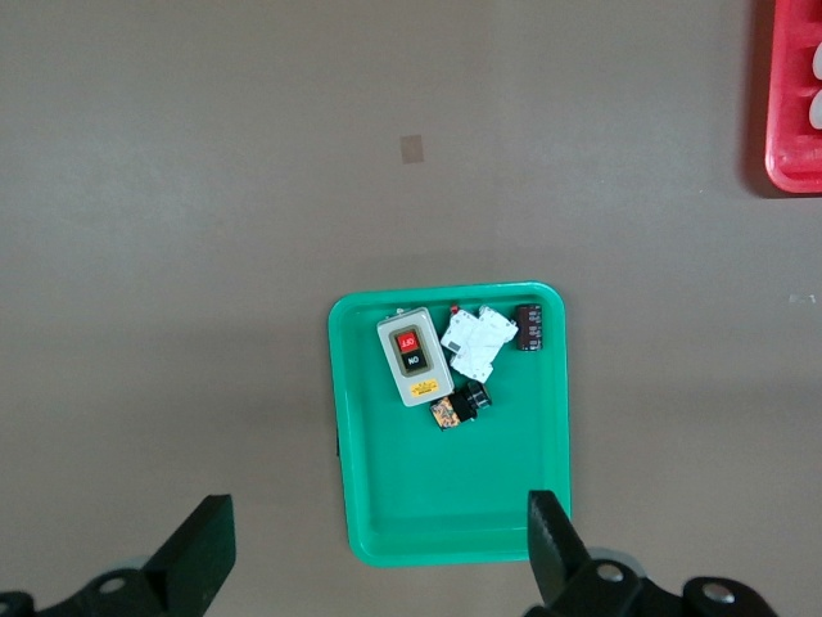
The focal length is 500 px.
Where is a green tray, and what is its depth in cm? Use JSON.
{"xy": [387, 514], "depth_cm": 61.5}
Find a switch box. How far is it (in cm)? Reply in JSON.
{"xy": [411, 360], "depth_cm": 53.6}
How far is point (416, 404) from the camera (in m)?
0.55
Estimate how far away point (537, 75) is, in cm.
53.7
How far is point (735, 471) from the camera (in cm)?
59.4
